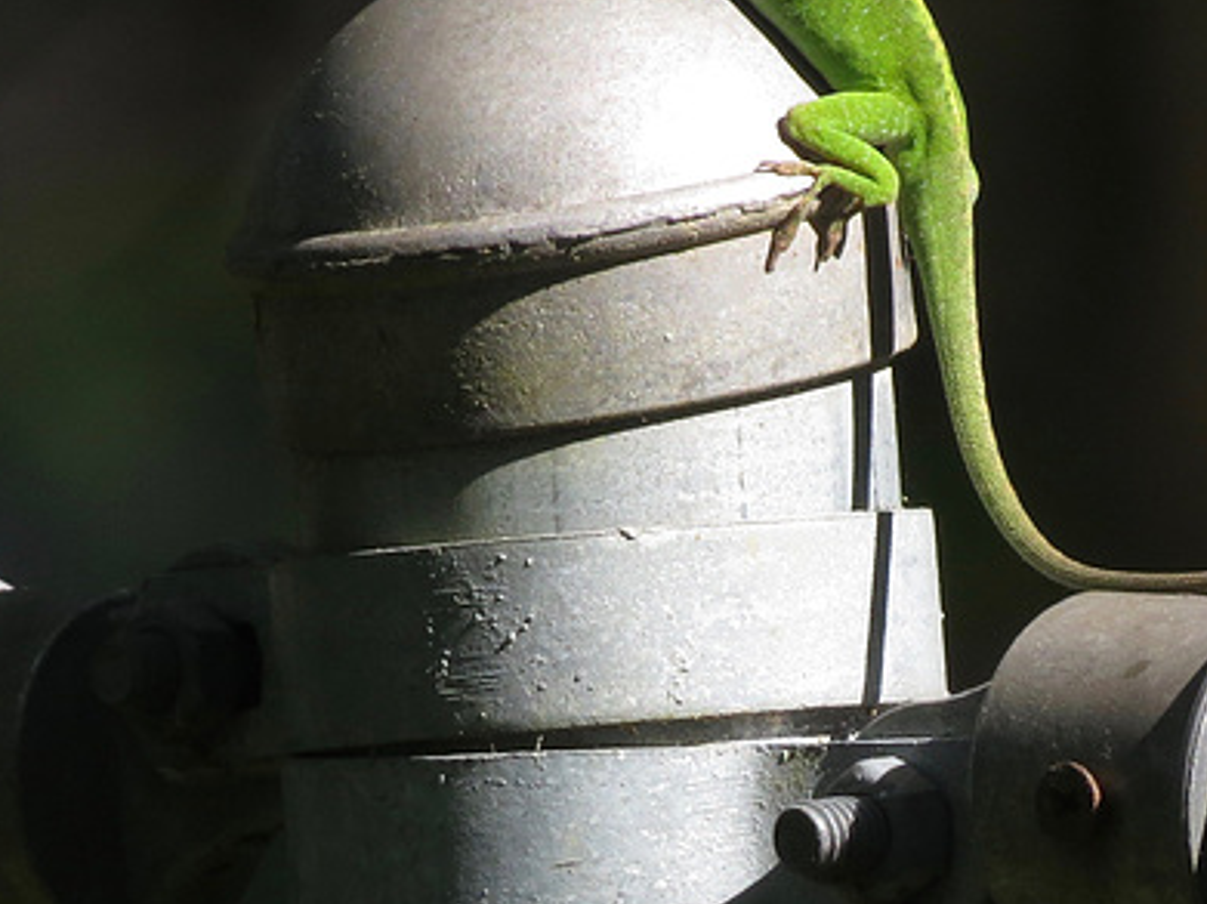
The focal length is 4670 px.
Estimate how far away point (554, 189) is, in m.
0.467
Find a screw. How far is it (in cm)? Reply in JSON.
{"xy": [835, 837], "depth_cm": 44.5}
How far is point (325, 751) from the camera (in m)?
0.474
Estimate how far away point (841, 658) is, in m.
0.470
